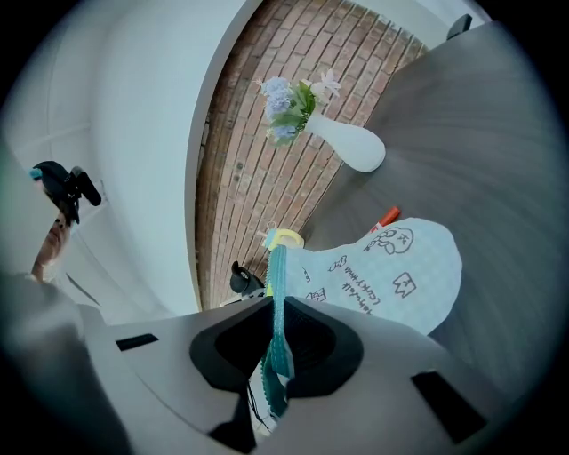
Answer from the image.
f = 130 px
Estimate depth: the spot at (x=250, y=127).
That's 51.6 cm.
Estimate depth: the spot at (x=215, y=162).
That's 62.8 cm.
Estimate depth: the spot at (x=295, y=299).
That's 9.8 cm.
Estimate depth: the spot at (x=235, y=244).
That's 93.3 cm.
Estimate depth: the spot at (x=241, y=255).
That's 98.1 cm.
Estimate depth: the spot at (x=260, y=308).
That's 8.7 cm.
